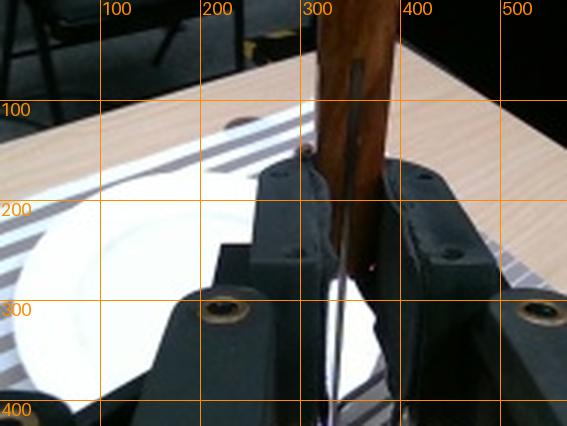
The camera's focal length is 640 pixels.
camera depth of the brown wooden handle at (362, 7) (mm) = 84
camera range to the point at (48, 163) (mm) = 489
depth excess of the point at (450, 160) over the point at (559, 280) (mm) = 91
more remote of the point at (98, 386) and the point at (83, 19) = point at (83, 19)
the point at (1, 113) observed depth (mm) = 1551
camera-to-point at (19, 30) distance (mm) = 1737
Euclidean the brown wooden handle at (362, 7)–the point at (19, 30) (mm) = 1871
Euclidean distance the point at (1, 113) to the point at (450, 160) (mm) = 1313
